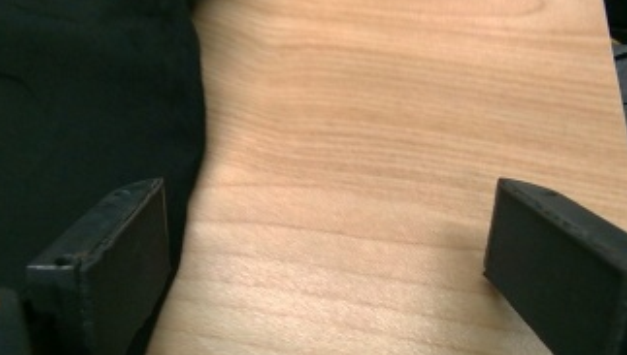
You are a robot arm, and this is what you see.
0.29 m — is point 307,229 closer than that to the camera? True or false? True
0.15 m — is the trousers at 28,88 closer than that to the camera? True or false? True
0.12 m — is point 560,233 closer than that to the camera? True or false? True
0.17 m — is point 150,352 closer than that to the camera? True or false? True
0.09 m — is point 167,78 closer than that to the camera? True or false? False
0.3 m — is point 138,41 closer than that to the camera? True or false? True
